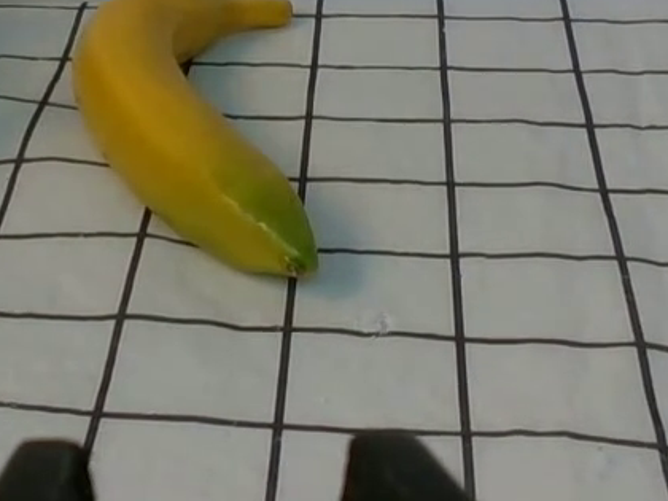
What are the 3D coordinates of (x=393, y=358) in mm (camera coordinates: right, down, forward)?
(16, 30, 402)

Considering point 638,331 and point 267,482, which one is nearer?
point 267,482

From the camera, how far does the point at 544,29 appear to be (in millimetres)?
565

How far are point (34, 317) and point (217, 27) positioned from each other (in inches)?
6.89

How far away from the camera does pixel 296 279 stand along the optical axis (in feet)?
1.412

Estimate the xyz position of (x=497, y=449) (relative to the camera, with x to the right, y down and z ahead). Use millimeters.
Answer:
(41, 50, 375)

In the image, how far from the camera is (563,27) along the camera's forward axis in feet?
1.853

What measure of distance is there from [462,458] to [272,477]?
0.158 feet

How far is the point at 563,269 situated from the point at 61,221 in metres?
0.155

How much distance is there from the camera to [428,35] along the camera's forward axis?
558 mm

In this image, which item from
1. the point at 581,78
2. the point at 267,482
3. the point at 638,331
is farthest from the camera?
the point at 581,78

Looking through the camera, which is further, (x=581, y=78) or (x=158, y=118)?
(x=581, y=78)

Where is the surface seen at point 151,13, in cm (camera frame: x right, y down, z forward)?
(-6.5, -8.5, 51.1)

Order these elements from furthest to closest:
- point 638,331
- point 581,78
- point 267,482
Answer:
point 581,78
point 638,331
point 267,482

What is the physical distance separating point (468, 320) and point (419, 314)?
0.014 meters

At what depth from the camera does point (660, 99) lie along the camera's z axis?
1.712 ft

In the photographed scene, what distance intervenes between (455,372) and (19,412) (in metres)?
0.118

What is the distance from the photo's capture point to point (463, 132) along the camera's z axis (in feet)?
1.643

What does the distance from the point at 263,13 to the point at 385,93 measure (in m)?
0.068

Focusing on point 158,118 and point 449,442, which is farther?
point 158,118

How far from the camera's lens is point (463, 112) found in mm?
511

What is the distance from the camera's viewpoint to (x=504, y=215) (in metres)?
0.461

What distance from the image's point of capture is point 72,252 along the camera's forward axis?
0.439 m
